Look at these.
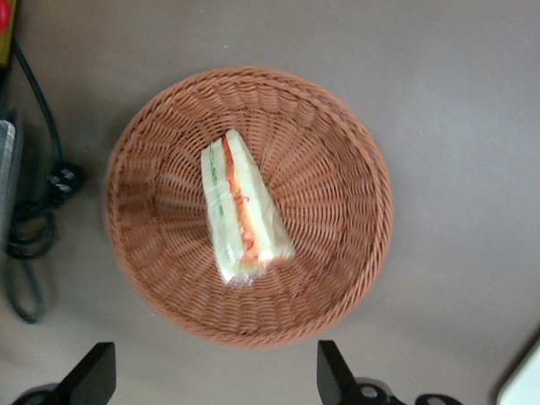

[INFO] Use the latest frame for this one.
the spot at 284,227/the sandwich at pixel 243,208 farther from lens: the spot at 284,227
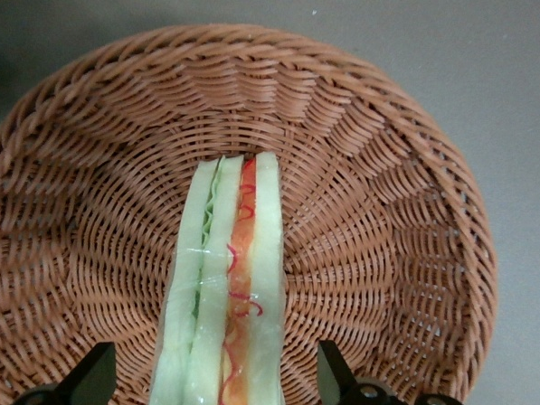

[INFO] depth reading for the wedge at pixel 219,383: 13.4 cm
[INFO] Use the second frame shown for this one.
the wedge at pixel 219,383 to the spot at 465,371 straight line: 14.5 cm
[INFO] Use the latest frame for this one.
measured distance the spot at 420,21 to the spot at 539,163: 12.1 cm
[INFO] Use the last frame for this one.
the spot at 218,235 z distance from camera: 16.8 cm
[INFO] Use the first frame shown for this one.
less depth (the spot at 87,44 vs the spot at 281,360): the spot at 87,44
